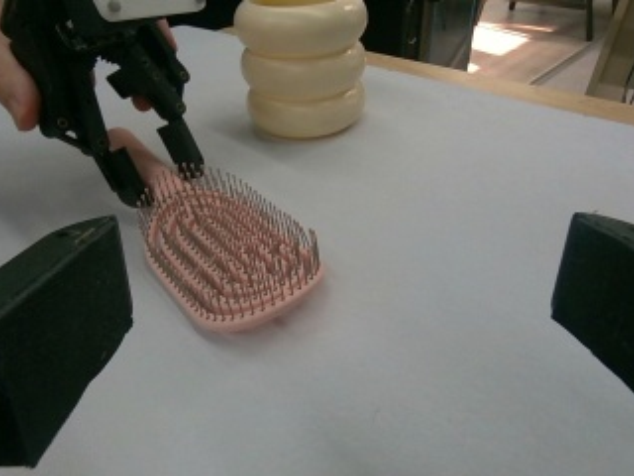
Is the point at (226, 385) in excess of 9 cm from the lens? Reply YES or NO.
YES
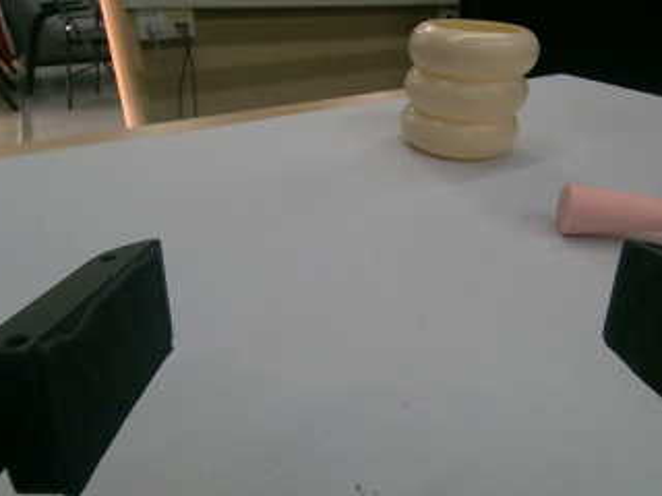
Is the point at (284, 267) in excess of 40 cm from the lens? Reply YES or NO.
NO
